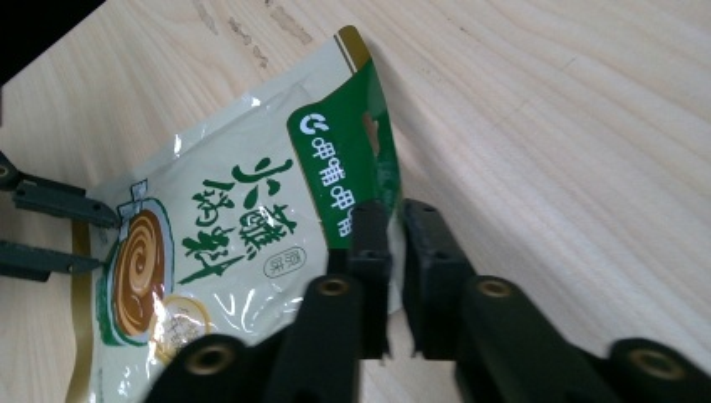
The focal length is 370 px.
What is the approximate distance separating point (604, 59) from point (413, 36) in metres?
0.08

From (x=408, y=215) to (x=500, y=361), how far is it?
4.8 cm

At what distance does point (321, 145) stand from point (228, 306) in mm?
77

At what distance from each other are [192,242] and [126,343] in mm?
51

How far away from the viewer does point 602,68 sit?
143 mm

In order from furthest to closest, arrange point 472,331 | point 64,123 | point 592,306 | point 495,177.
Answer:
point 64,123 → point 495,177 → point 592,306 → point 472,331

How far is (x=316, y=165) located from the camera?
15.8cm

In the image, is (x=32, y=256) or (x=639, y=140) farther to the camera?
(x=32, y=256)

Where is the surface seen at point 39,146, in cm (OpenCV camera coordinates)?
(-20.8, -3.6, 23.8)

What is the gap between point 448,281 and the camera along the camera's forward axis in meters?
0.07

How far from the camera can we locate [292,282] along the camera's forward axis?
135mm

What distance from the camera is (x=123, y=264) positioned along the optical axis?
17.0 centimetres

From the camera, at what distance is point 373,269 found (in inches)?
2.98

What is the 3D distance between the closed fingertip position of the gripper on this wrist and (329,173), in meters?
0.05

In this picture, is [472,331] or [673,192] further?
[673,192]

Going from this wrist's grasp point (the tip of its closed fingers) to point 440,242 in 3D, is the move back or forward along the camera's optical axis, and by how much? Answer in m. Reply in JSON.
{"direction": "back", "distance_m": 0.032}

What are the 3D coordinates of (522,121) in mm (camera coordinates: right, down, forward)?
(67, -32, 146)

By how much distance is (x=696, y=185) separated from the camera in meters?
0.12

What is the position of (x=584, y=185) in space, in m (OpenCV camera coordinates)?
(0.083, -0.006, 0.131)

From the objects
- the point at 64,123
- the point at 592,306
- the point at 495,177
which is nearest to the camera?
the point at 592,306

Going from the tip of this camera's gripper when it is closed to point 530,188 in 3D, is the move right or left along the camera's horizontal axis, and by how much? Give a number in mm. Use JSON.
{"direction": "right", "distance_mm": 57}

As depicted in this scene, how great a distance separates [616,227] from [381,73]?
0.12 m

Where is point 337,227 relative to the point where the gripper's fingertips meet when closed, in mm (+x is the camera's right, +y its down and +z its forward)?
(-15, 3, 27)

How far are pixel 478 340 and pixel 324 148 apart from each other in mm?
115

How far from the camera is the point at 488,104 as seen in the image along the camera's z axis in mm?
152

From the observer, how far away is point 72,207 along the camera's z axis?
6.55 inches

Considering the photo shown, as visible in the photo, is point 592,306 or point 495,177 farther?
point 495,177
